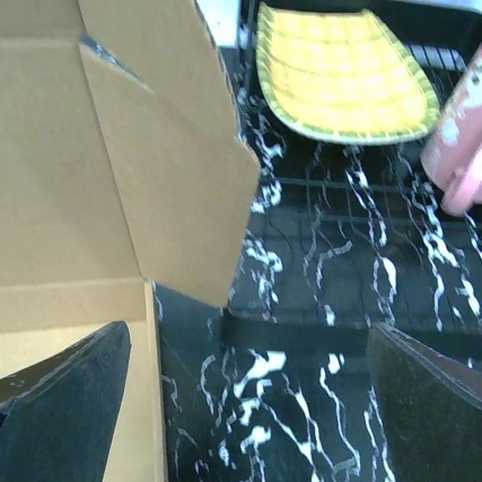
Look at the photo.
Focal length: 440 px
Query: With 12 o'clock as straight ahead, which is closer to the direction of the paper box at pixel [62, 180] for a viewer in front of the camera looking back at it: 3 o'clock or 9 o'clock?
Result: 3 o'clock
Query: Which way, right or left, should the paper box at pixel [62, 180] be pushed, as seen from the camera, to bring it to the middle of the picture?
Result: right
